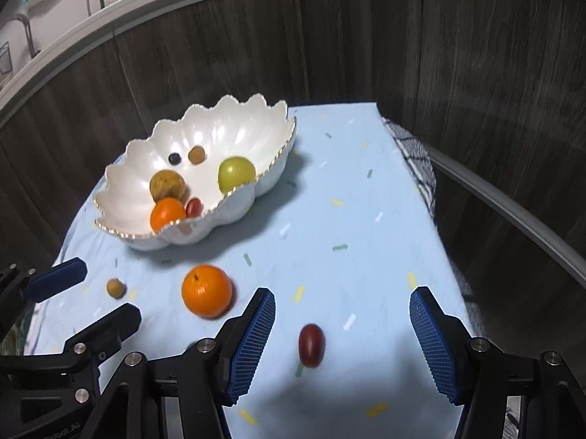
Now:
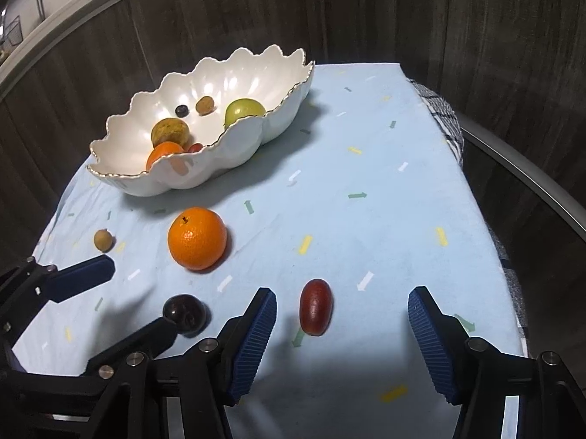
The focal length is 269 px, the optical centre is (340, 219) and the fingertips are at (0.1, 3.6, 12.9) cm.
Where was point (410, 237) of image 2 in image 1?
[386, 283]
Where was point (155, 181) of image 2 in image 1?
[162, 239]
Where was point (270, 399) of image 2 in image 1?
[278, 419]
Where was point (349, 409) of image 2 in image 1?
[343, 422]
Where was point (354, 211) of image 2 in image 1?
[338, 262]
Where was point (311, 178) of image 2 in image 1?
[299, 232]
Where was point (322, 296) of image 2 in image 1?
[316, 337]
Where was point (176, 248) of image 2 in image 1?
[190, 300]
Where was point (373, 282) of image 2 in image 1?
[356, 322]
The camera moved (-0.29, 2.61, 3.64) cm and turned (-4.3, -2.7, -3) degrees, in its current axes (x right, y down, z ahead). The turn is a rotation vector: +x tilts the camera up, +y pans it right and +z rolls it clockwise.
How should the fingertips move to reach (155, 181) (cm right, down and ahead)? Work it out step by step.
Match in image 1: (162, 239)
Lens distortion: too large to triangulate
Depth ~ 17.7 cm
Right of the camera ~ -15.0 cm
Down from the camera ~ -3.1 cm
Offset = (right, down, depth) - fingertips = (-15.0, -3.1, 17.7) - (0.1, 3.6, 12.9) = (-15.1, -6.7, 4.8) cm
Between the fingers? no
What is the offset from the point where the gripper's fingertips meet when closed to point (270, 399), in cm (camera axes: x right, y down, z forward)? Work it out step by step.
Match in image 1: (278, 419)
Lens distortion: too large to triangulate
Depth ~ 11.9 cm
Right of the camera ~ -3.8 cm
Down from the camera ~ 9.8 cm
Offset = (right, down, depth) - fingertips = (-3.8, 9.8, 11.9) - (0.1, 3.6, 12.9) = (-3.9, 6.2, -1.0) cm
Between the fingers? no
